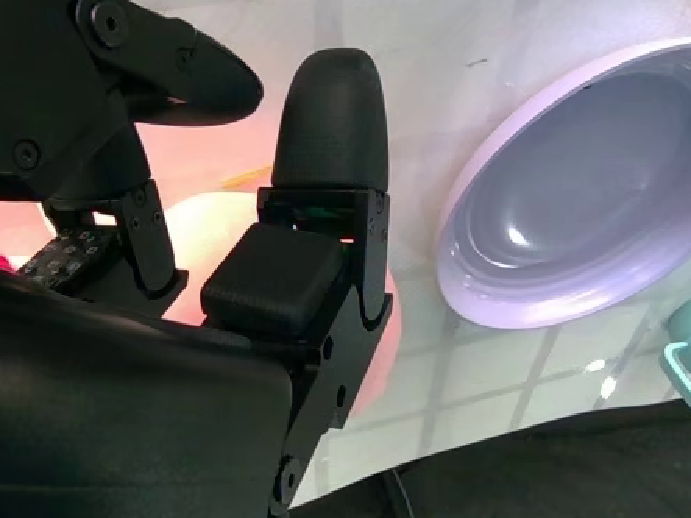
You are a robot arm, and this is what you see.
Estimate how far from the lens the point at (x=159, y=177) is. 266 mm.
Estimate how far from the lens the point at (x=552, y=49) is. 289 mm.
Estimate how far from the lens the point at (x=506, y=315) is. 392 mm.
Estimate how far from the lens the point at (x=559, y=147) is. 325 mm.
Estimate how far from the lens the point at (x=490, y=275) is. 375 mm.
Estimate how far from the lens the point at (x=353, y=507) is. 870 mm.
